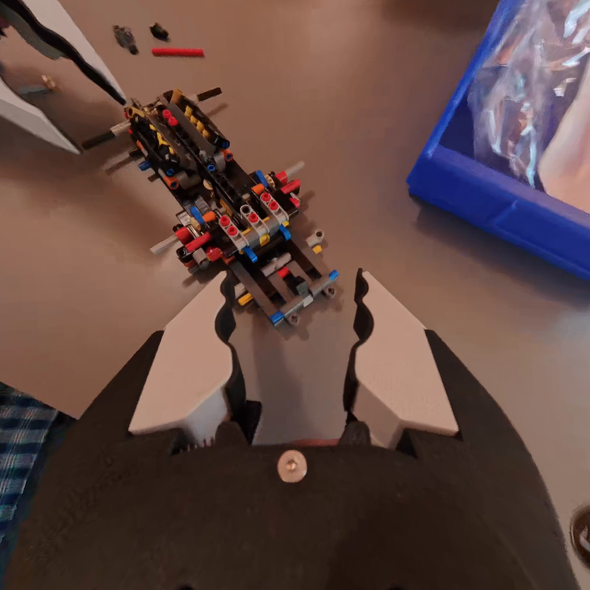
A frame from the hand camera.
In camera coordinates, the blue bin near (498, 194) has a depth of 15.2 cm.
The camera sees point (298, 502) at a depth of 4.5 cm.
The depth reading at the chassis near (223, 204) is 17.0 cm.
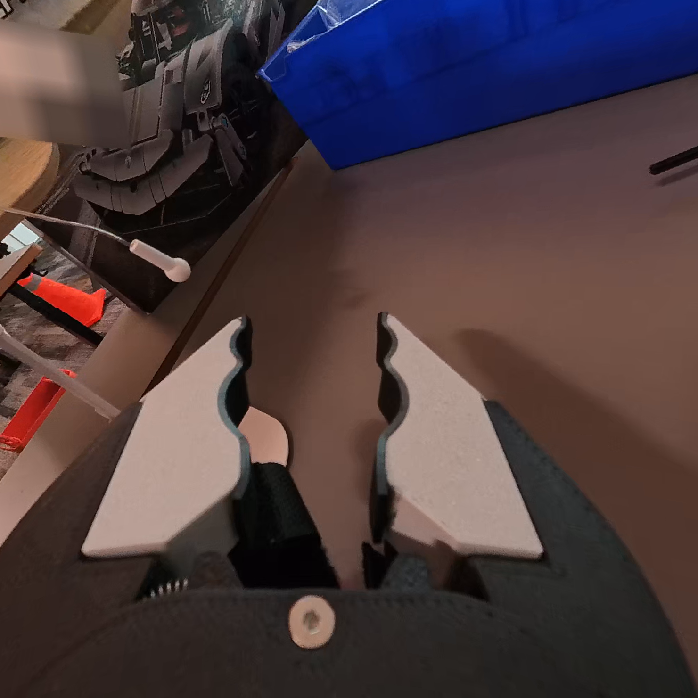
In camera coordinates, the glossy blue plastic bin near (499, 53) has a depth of 24.5 cm.
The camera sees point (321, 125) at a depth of 33.4 cm.
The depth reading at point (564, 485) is 7.5 cm.
